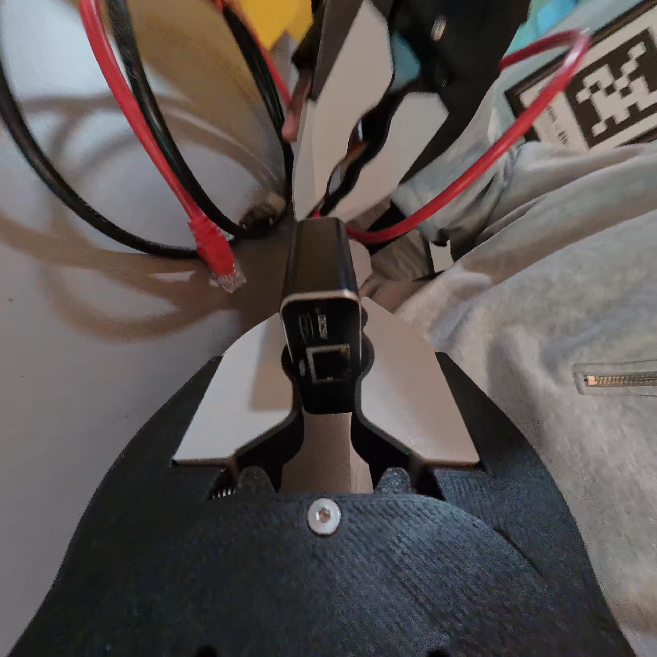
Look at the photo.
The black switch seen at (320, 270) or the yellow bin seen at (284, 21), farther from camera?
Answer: yellow bin
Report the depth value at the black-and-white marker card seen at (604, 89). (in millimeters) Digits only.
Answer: 559
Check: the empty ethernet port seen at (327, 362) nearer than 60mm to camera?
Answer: no
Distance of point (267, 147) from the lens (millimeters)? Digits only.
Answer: 217
